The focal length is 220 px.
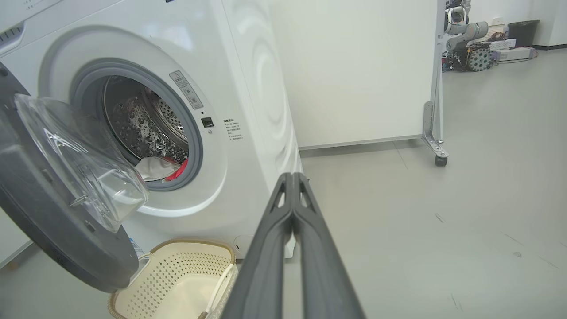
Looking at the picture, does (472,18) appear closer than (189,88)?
No

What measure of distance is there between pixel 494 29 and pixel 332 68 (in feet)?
7.99

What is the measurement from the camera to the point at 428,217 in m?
0.68

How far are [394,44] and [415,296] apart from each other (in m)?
0.83

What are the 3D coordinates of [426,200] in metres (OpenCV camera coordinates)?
(0.498, 0.086, 0.744)

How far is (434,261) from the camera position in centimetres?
56.0

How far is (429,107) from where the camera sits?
90.2 cm

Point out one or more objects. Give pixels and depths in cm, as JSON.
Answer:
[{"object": "basket", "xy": [176, 275], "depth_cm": 66.6}]

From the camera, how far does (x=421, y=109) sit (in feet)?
2.99

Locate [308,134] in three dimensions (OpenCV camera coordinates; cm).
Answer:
(11.8, -19.8, 104.5)

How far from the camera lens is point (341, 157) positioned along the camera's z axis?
3.694 ft

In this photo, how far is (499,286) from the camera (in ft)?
1.54

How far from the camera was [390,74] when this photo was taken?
852 mm

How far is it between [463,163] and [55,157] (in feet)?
3.91

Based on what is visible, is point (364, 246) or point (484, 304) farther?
point (364, 246)

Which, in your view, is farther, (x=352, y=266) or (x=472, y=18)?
(x=472, y=18)

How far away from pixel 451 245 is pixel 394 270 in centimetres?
18.2

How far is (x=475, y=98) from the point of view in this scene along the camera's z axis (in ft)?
4.54
